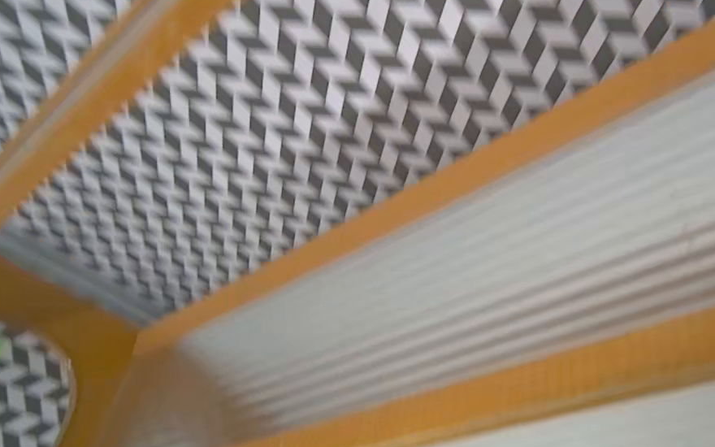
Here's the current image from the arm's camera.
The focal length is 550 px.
[request] Tell me if the spot at pixel (x=113, y=247) is farther away than the spot at pixel (x=148, y=180).
[reply] yes
[request] From where the camera stands, is the spot at pixel (x=526, y=69) or the spot at pixel (x=175, y=102) closer?
[reply] the spot at pixel (x=526, y=69)
[request] What distance is there between the spot at pixel (x=352, y=119) and the spot at pixel (x=319, y=196)? Use centimetres.
[reply] 12.6 cm
[request] Along the viewing direction, how far away is the spot at pixel (x=352, y=119)? Use centimetres.
[reply] 59.7 cm
[request] So how far away from us is the spot at pixel (x=57, y=184) in this picture? Use centimetres.
[reply] 79.4 cm
[request] Please compute the straight-line distance between the spot at pixel (x=148, y=180) and the spot at pixel (x=526, y=69). Use centimetres.
[reply] 48.4 cm
[request] How far into the scene is the spot at pixel (x=319, y=196), counting from the camera? Use centimetres.
[reply] 69.3 cm
